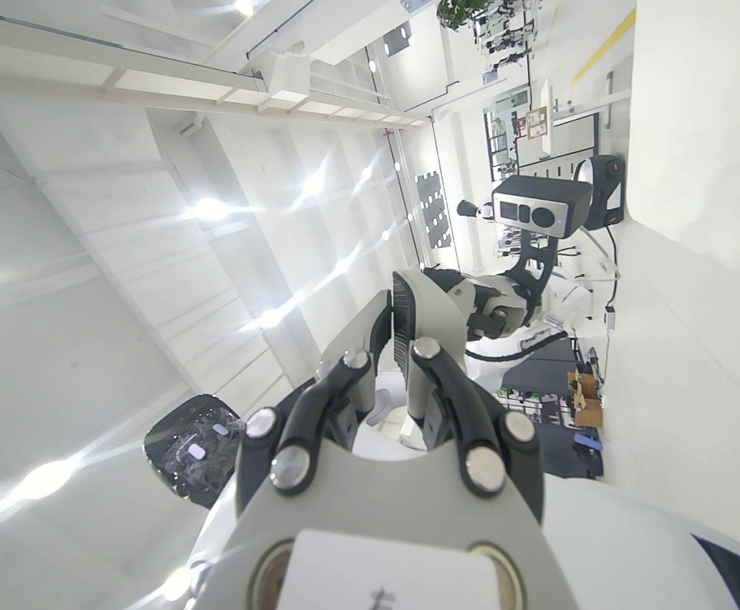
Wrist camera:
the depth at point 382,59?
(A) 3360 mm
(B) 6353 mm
B
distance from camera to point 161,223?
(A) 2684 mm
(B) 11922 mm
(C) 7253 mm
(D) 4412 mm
A
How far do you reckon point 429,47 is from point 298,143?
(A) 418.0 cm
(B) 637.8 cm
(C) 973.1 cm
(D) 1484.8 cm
A
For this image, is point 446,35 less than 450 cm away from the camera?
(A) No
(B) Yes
A
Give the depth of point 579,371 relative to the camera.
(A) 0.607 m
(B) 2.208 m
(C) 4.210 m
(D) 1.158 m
C
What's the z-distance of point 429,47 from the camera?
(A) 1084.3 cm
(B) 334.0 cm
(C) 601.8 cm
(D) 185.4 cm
C
